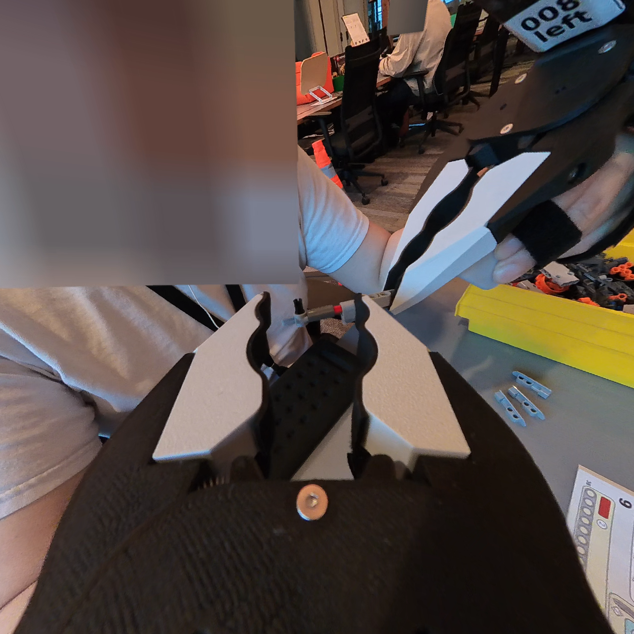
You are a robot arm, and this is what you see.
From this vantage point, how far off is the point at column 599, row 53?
About 0.12 meters
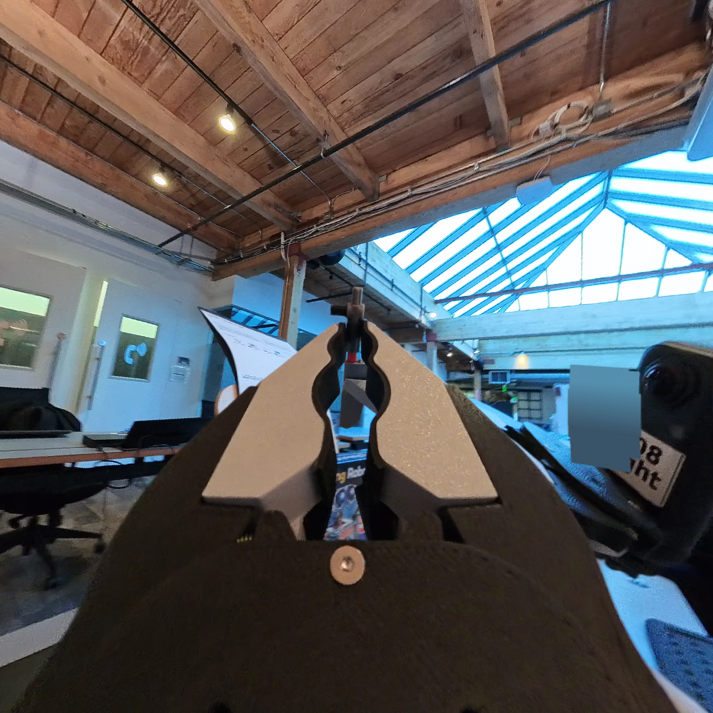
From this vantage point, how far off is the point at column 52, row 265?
About 3.33 meters
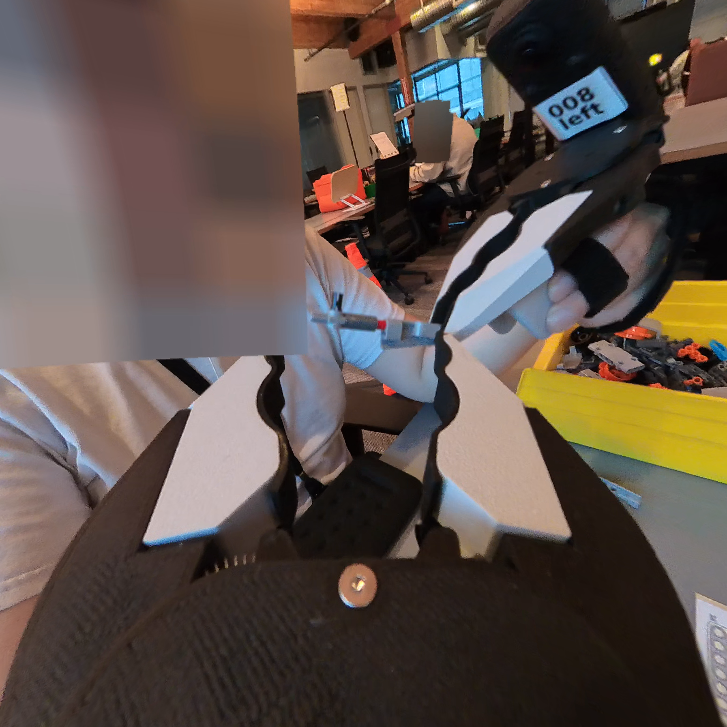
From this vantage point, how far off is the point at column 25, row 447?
About 0.23 meters
